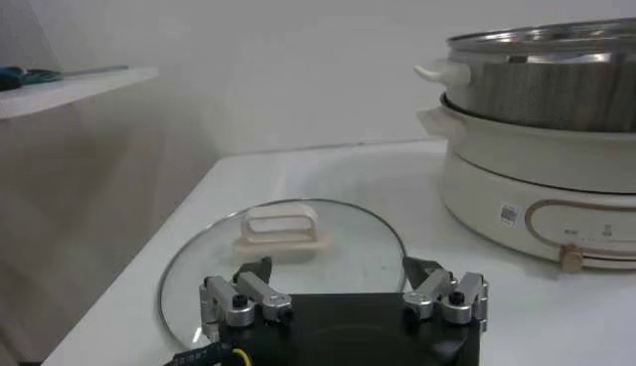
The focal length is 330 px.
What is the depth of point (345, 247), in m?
0.398
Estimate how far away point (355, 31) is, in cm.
63.7
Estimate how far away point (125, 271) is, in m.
0.403
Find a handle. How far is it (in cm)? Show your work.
Position in the image: (449, 73)
Opposite edges: (415, 73), (470, 73)
Span in pixels = 470 - 415 = 55 px
Actual span ~ 6.1 cm
Distance from the camera = focal length * actual span / span in pixels = 330 * 6.1 / 55 = 36.6 cm
